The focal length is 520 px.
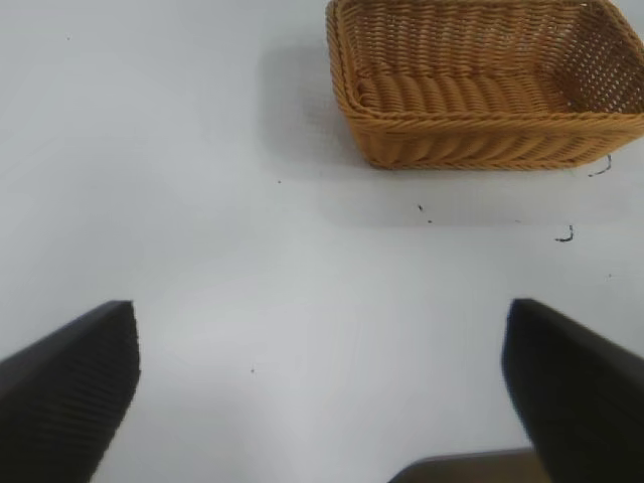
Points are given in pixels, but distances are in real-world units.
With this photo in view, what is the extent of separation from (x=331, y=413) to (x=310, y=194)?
171 millimetres

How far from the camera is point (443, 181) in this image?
0.430m

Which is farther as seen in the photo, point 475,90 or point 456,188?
point 475,90

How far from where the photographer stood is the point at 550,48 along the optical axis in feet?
1.620

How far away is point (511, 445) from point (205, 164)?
299 millimetres

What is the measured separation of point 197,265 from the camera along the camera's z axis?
1.212 feet

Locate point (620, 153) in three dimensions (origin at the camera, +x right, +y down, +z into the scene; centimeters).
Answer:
(25.7, -6.6, 46.2)

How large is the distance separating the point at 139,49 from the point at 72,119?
105 mm

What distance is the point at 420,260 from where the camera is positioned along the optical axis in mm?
382

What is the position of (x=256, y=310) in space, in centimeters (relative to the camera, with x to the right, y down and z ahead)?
(-4.9, 5.6, 35.1)

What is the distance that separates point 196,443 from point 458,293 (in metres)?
0.196

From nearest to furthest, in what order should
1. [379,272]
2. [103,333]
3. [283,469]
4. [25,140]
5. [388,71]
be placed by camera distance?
[103,333], [283,469], [379,272], [25,140], [388,71]

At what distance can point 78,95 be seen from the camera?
18.32 inches

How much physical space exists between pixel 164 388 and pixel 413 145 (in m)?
0.237

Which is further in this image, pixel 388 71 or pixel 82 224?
pixel 388 71

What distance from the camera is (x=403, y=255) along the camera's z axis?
384 mm

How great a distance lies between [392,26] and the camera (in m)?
0.473

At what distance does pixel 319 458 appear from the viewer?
11.72 inches

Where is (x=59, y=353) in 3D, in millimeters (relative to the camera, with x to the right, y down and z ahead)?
(-47, 22, 93)

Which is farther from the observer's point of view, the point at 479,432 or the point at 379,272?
the point at 379,272

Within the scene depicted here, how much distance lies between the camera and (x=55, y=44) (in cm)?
50.2

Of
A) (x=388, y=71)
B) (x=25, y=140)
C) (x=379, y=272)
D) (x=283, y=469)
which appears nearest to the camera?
(x=283, y=469)

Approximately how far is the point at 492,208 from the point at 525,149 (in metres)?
0.052
